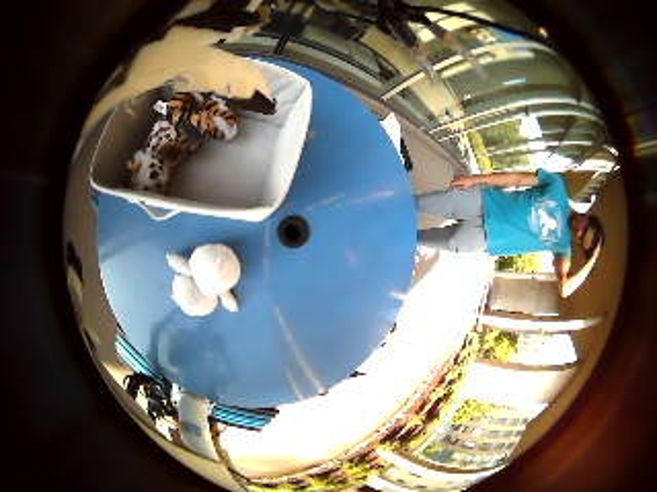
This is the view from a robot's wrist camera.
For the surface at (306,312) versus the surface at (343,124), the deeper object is the surface at (343,124).
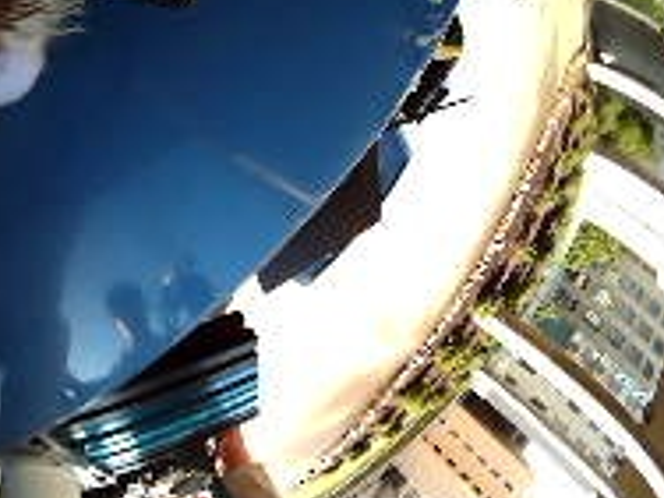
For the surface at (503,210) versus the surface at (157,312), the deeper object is the surface at (503,210).
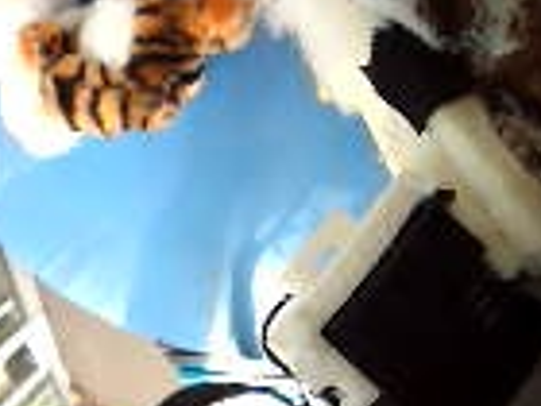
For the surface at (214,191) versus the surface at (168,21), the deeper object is the surface at (214,191).
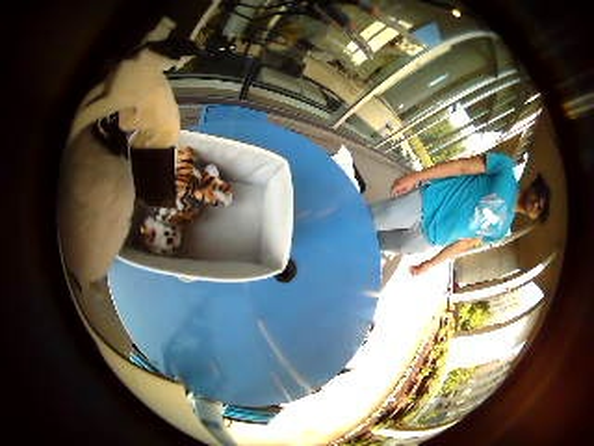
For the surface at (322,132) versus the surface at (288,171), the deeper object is the surface at (322,132).
